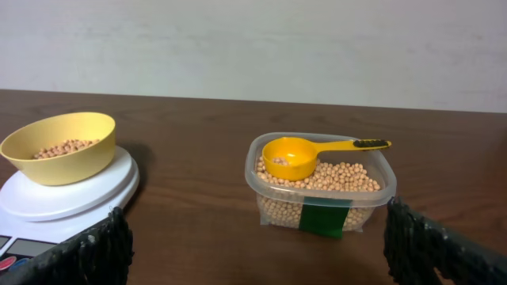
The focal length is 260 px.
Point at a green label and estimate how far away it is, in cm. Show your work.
Pixel: (322, 218)
Edge pixels: (301, 211), (345, 219)
Span in the image = √((345 − 301)² + (219 − 211)²) = 45 px
True span ≈ 4.7 cm
Distance from the camera = focal length × true span / span in the image = 260 × 4.7 / 45 = 27.2 cm
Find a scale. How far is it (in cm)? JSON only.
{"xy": [48, 213], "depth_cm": 26.5}
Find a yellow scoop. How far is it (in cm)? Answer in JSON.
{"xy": [296, 150], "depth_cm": 32.4}
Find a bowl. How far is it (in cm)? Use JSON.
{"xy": [64, 169], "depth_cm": 27.7}
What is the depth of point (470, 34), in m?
0.50
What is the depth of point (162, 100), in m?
0.61
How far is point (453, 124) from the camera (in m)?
0.53
